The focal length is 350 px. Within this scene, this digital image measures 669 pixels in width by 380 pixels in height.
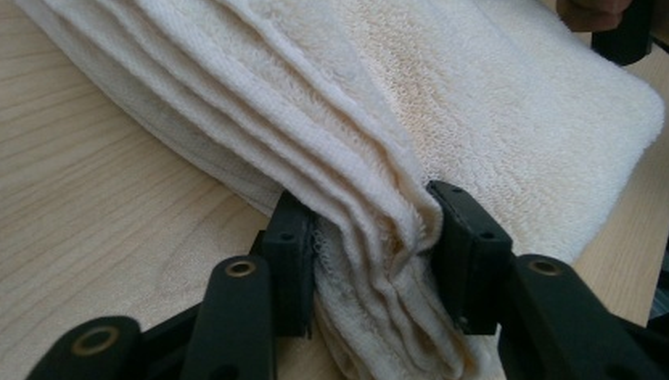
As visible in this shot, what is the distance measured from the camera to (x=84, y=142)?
0.339 ft

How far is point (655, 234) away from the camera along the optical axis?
169mm

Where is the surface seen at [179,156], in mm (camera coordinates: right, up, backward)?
(-47, 10, -106)

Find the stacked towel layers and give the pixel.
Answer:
[373, 198]

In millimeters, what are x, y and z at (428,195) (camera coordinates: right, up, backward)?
(22, -1, -82)

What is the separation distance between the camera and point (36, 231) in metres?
0.089

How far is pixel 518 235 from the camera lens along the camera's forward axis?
94mm

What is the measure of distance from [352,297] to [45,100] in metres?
0.108

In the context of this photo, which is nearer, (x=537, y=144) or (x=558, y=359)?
(x=558, y=359)

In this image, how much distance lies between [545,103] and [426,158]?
70 millimetres

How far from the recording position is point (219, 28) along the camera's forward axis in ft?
0.254

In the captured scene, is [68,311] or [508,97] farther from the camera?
[508,97]

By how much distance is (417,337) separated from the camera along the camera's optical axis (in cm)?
8.2

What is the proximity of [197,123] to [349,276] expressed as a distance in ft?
0.169

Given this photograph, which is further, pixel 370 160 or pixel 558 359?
pixel 370 160

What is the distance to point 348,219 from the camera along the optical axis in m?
0.081

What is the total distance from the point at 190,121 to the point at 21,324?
0.060m

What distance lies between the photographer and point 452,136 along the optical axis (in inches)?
4.02
